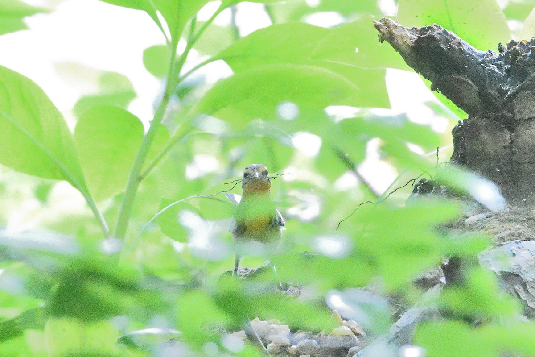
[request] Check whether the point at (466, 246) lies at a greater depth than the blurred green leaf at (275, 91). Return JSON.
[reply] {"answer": false}
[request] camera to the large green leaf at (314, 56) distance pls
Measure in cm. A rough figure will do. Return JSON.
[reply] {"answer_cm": 84}
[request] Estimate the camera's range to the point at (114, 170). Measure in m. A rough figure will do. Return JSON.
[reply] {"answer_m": 0.89}
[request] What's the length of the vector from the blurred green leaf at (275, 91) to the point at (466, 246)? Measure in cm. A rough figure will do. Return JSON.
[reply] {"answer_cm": 36}
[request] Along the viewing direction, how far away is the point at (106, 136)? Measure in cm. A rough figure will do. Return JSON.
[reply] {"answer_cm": 85}
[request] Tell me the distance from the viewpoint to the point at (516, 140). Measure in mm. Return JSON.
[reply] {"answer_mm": 684}
